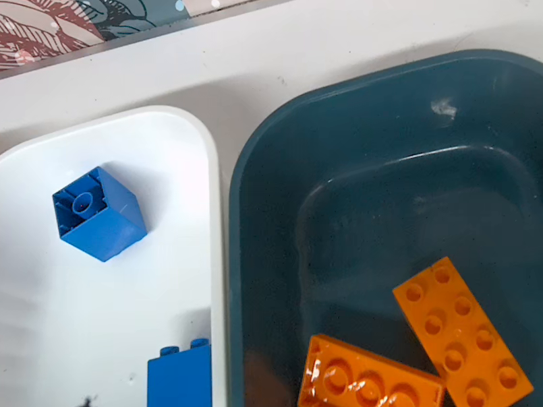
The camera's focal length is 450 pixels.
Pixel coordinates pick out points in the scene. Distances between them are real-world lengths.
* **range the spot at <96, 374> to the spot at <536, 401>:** 23 cm
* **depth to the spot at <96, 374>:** 28 cm
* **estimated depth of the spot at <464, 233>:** 23 cm
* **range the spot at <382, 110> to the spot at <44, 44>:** 36 cm
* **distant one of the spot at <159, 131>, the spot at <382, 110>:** the spot at <159, 131>
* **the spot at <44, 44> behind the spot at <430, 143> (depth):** 20 cm
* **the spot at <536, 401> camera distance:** 20 cm
